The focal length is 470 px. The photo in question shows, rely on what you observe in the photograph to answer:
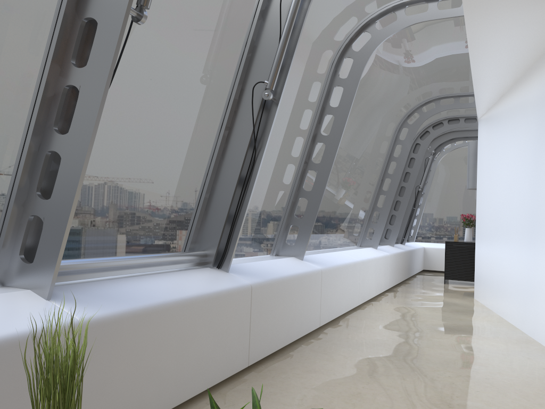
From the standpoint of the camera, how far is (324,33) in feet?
14.2

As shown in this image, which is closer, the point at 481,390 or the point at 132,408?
the point at 132,408

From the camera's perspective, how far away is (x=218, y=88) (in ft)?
10.5

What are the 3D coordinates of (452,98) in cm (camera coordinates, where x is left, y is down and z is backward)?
(-296, -175, -777)

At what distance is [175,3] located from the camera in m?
2.61

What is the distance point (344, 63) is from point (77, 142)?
11.8 feet

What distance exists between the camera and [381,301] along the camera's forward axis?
6860 millimetres

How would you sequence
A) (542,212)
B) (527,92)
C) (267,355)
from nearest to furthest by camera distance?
(267,355), (542,212), (527,92)

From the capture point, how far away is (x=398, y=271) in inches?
343

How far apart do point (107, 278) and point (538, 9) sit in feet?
12.7

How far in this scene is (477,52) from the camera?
15.8 feet

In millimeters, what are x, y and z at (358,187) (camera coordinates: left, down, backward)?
(-1270, -248, -6975)

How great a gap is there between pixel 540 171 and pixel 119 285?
4285 millimetres

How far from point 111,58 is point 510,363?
378 cm

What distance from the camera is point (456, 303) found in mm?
7006

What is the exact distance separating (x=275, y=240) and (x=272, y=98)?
6.29 feet

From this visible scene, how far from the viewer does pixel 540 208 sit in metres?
4.76

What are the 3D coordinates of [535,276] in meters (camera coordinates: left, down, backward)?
(-2.70, 0.74, -4.85)

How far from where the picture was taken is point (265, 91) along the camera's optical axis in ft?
10.6

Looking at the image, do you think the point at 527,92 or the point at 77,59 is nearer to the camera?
the point at 77,59

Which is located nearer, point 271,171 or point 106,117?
point 106,117

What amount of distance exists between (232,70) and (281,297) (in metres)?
1.81

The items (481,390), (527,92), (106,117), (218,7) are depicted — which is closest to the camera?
(106,117)
